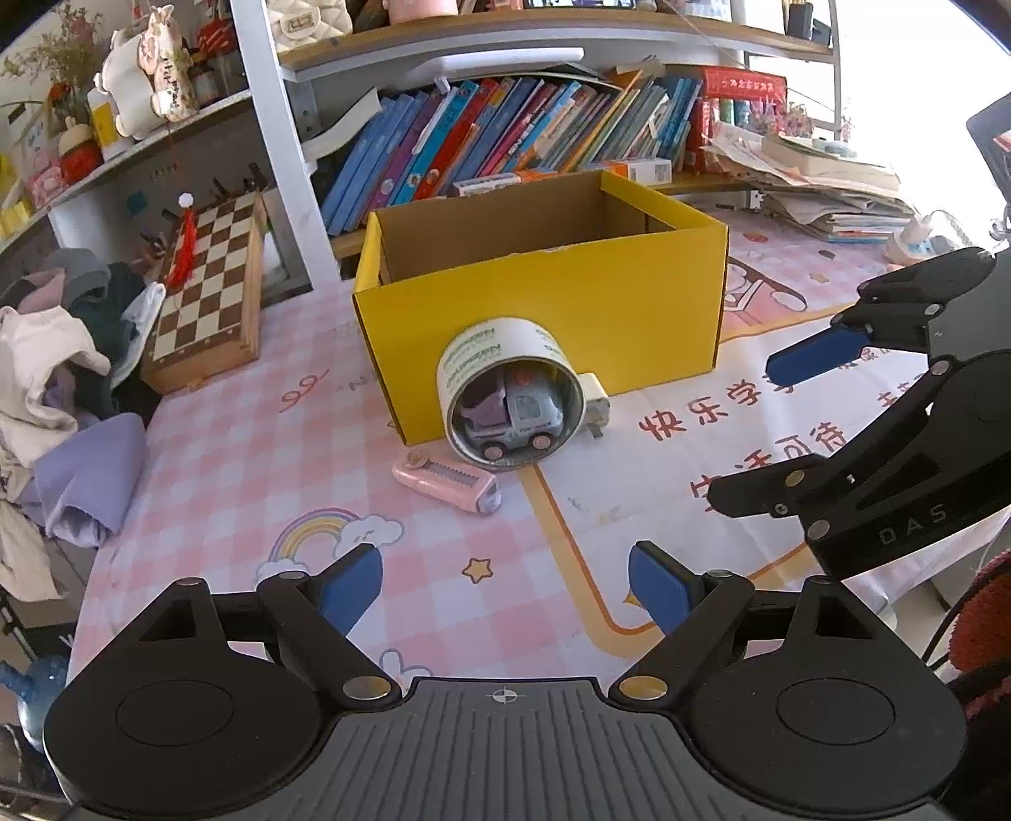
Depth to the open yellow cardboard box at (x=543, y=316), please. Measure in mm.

279 millimetres.

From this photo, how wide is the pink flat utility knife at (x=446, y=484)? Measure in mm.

About 26 millimetres.

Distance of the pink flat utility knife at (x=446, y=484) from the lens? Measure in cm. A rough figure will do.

Depth: 27 centimetres.

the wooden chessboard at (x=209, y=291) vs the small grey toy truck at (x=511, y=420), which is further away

That's the wooden chessboard.

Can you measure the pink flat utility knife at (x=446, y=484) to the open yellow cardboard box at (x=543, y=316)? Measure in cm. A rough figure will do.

They're about 12 centimetres apart.

